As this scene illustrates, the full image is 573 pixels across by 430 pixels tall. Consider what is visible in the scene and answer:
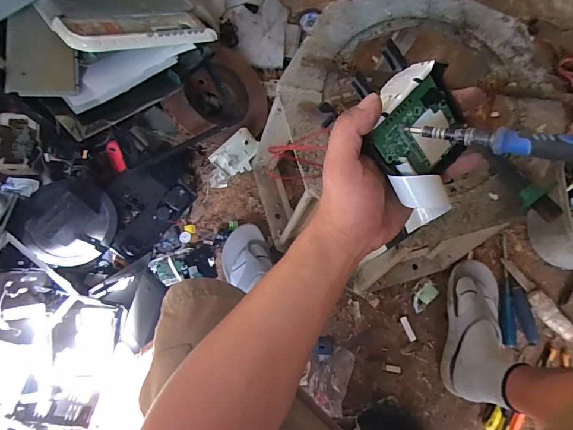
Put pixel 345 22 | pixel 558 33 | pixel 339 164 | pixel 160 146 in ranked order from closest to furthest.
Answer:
pixel 339 164 → pixel 345 22 → pixel 160 146 → pixel 558 33

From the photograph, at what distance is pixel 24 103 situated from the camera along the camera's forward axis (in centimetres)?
68.6

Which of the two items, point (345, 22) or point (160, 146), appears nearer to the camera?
point (345, 22)

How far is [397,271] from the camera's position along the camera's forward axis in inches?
32.16

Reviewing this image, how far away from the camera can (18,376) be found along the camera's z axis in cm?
59.0

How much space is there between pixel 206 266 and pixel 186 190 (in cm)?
17.5

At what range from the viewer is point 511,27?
563 millimetres

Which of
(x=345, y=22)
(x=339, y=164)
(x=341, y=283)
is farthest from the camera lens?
(x=345, y=22)

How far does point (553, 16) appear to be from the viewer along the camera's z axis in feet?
3.23

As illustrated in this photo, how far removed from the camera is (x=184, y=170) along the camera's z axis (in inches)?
32.86

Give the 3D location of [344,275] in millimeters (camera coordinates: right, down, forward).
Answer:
(45, 47, 283)

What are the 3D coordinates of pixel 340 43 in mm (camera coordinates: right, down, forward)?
(82, -260, 555)

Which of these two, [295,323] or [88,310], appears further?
[88,310]

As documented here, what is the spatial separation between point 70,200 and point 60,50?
259 millimetres

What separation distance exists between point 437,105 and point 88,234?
679mm

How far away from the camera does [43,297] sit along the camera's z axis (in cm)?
65.2

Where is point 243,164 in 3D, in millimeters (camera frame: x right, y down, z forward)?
(-101, -118, 850)

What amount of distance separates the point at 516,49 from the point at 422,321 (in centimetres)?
54.8

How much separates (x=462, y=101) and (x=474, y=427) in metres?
0.75

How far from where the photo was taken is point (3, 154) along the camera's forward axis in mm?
777

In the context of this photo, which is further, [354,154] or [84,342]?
[84,342]

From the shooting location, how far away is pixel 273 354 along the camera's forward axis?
264mm

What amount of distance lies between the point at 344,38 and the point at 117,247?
59.0 centimetres
